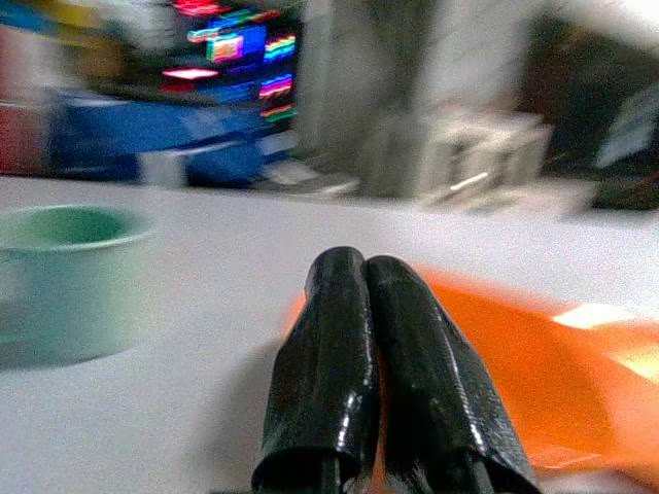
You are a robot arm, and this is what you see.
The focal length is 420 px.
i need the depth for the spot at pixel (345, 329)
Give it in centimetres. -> Around 6.3 centimetres.
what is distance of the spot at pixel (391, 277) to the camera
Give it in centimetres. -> Around 8.0 centimetres.
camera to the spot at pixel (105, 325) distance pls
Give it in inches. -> Around 10.2 inches.
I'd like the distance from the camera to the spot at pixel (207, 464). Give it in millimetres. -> Around 201 millimetres.
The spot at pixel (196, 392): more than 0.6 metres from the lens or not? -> No.
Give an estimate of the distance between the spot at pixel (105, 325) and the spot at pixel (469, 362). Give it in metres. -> Around 0.256 metres.
